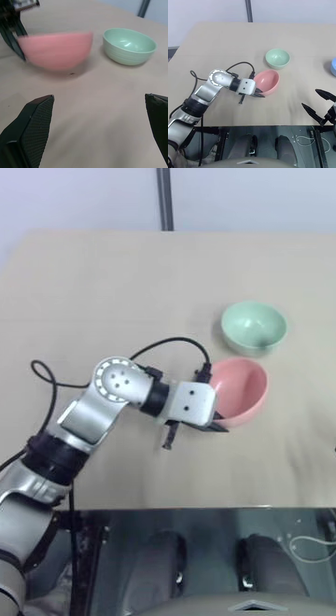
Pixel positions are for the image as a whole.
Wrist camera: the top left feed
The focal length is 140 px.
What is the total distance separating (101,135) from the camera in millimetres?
195

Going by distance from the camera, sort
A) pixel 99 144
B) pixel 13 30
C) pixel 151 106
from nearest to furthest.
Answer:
1. pixel 151 106
2. pixel 99 144
3. pixel 13 30

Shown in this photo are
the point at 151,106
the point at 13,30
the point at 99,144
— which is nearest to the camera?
the point at 151,106

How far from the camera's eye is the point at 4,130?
61mm

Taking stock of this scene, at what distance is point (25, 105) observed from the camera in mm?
76

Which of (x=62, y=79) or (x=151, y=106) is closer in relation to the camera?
(x=151, y=106)

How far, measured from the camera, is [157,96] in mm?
87

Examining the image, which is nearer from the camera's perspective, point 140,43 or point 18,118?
point 18,118

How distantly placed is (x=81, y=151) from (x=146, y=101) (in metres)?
0.121

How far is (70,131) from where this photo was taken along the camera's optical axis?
199 millimetres

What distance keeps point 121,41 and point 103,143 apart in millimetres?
282

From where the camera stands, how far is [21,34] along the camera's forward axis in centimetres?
25.5

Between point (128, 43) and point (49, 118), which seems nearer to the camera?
point (49, 118)

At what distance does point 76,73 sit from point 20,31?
131mm

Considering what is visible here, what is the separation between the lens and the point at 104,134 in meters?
0.195

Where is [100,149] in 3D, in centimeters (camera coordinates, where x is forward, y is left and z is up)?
(18.0, -2.2, -8.7)

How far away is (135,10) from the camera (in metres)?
0.806

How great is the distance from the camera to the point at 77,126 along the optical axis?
20.6cm

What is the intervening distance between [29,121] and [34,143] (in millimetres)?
12

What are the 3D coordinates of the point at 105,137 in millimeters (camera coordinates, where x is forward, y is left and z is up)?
(192, -31, -74)

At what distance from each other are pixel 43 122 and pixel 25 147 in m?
0.022

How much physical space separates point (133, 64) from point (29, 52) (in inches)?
8.76

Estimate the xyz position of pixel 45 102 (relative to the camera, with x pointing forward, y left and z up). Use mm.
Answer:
(87, 24, -12)
